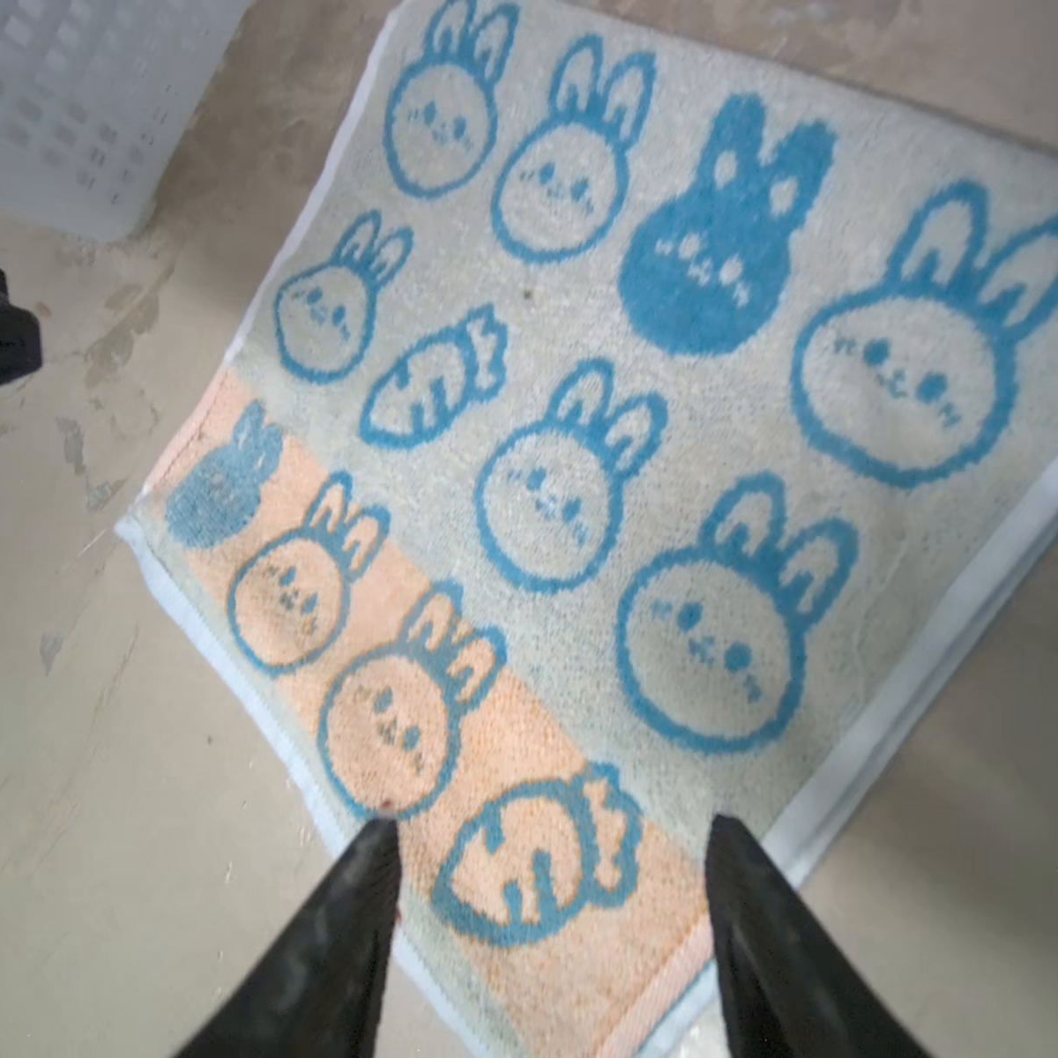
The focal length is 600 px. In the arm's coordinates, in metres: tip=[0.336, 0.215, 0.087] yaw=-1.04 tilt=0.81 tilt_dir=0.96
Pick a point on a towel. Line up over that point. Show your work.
Towel: at (630, 460)
Spot straight below the gripper: (656, 789)
Error right in the picture ≈ -0.002 m
Error up in the picture ≈ 0.085 m
Picture right, in the arm's axes = (cos(yaw), sin(yaw)) = (cos(-1.04), sin(-1.04)) = (0.506, -0.862)
Picture up, in the arm's axes = (-sin(yaw), cos(yaw)) = (0.862, 0.506)
Move = error right · picture right + error up · picture up = -0.002 · (0.506, -0.862) + 0.085 · (0.862, 0.506) = (0.072, 0.045) m
Goal = tip + move = (0.336, 0.215) + (0.072, 0.045) = (0.408, 0.260) m
Distance to move = √(0.072² + 0.045²) = 0.085 m
Lined up to begin with (within 0.02 m)? 0.085 ≥ 0.02, so no
